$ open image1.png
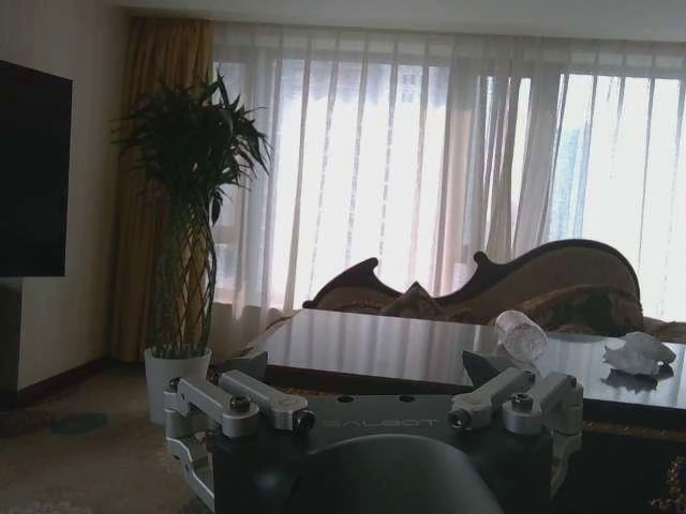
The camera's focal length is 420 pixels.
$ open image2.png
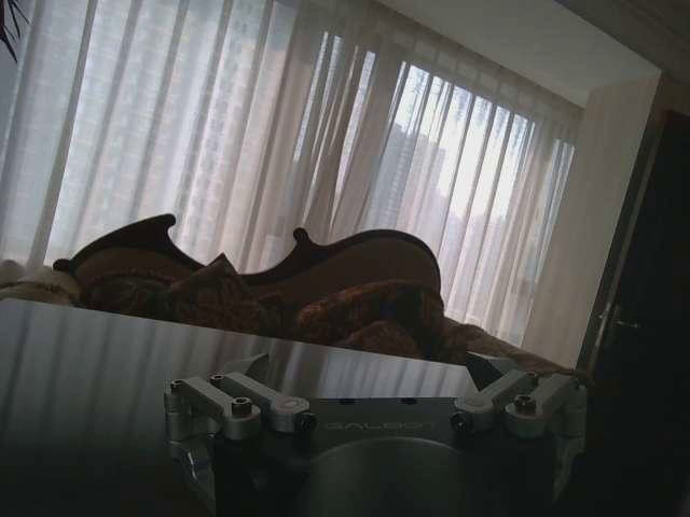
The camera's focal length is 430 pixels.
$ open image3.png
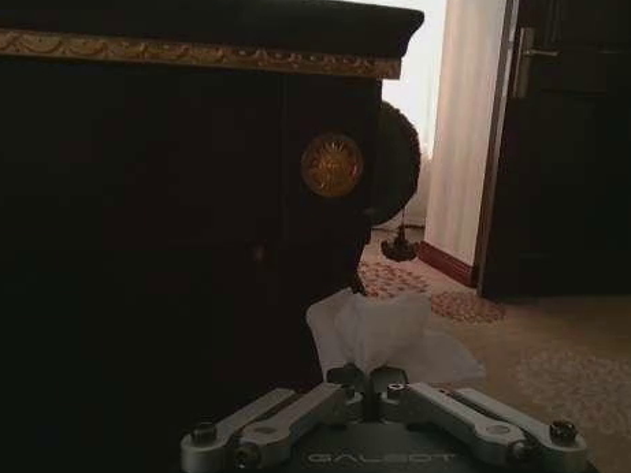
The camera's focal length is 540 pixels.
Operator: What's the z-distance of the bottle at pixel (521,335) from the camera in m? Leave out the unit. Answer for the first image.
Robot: 0.69
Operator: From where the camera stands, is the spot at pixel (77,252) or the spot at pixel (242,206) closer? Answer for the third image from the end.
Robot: spot at pixel (77,252)
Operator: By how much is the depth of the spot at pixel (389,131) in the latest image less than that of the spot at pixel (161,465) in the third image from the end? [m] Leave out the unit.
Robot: 0.48
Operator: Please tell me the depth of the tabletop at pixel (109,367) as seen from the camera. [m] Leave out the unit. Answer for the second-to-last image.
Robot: 0.39
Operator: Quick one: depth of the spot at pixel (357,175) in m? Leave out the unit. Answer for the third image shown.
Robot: 0.37
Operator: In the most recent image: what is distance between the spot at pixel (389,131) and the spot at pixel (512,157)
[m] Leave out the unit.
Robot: 0.87
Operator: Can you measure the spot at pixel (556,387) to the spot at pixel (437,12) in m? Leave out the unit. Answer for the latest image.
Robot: 2.04
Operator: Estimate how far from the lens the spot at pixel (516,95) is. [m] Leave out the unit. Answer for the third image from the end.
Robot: 2.66
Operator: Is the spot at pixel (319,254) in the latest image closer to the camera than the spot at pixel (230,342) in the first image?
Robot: Yep
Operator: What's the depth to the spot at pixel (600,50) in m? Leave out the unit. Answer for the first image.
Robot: 2.64
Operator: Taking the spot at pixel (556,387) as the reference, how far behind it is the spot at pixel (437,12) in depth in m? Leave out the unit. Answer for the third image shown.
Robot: 1.32
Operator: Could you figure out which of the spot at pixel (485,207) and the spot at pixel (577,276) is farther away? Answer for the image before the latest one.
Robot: spot at pixel (485,207)
